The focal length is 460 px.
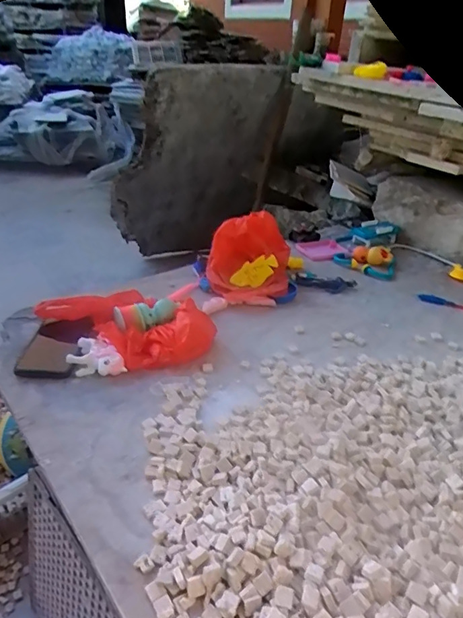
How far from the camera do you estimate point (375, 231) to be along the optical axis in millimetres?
1087

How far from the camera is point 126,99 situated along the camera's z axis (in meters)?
2.413

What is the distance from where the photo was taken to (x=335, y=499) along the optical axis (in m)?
0.486

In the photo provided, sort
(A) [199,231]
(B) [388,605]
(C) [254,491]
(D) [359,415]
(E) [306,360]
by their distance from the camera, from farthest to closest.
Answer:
1. (A) [199,231]
2. (E) [306,360]
3. (D) [359,415]
4. (C) [254,491]
5. (B) [388,605]

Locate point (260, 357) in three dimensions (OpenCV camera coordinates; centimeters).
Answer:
(4.6, 7.9, 75.0)

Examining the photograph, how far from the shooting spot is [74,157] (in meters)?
2.519

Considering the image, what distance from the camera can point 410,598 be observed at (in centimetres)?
40.2

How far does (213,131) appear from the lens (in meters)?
1.351

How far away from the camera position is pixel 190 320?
73.4 centimetres

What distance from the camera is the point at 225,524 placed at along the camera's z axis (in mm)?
464

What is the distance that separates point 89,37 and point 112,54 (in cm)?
27.8

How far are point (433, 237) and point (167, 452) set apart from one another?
0.851 meters

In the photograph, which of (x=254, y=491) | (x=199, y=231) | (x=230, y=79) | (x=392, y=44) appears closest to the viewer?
(x=254, y=491)

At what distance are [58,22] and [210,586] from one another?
2148mm

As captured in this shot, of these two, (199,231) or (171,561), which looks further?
(199,231)

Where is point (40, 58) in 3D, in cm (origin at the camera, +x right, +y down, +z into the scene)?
(-81.2, -106.1, 196.4)

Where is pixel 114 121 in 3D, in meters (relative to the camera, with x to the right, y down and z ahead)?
(-0.639, -1.020, 2.518)

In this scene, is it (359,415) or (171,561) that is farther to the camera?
(359,415)

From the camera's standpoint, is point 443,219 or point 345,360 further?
point 443,219

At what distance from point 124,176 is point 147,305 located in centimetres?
73.9

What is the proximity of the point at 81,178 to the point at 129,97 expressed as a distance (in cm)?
49.6

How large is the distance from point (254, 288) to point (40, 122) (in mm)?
1671

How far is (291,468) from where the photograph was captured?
531mm
